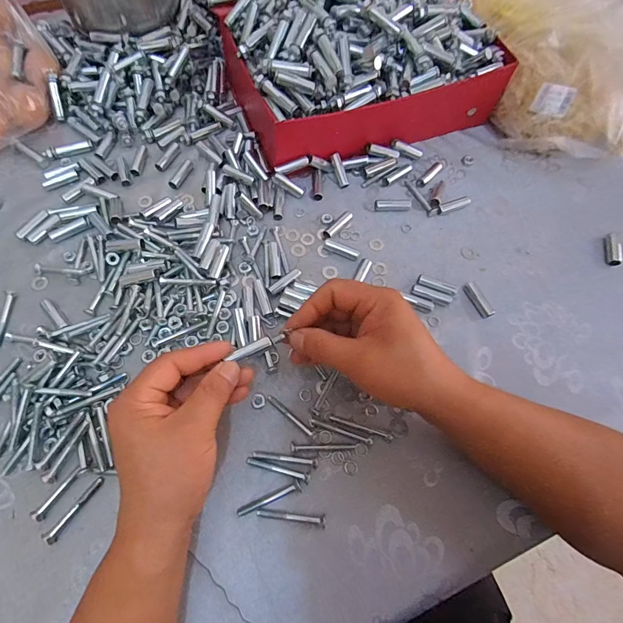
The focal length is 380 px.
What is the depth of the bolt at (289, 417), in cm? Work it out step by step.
Opposite edges: (267, 395), (314, 436)
Real size ≈ 5.6 cm
Size in pixels = √((314 - 267)² + (436 - 395)²) = 62 px
Distance = focal length × real size / size in pixels = 380 × 5.6 / 62 = 34.3 cm
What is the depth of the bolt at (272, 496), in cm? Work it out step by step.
Opposite edges: (236, 513), (300, 484)
Real size ≈ 5.8 cm
Size in pixels = √((300 - 236)² + (513 - 484)²) = 70 px
Distance = focal length × real size / size in pixels = 380 × 5.8 / 70 = 31.5 cm
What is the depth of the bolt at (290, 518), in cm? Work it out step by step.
Opposite edges: (257, 510), (324, 521)
Real size ≈ 5.5 cm
Size in pixels = √((324 - 257)² + (521 - 510)²) = 68 px
Distance = focal length × real size / size in pixels = 380 × 5.5 / 68 = 30.7 cm
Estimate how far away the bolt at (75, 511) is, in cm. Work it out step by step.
Opposite edges: (105, 478), (45, 543)
Real size ≈ 7.0 cm
Size in pixels = √((105 - 45)² + (543 - 478)²) = 88 px
Distance = focal length × real size / size in pixels = 380 × 7.0 / 88 = 30.2 cm
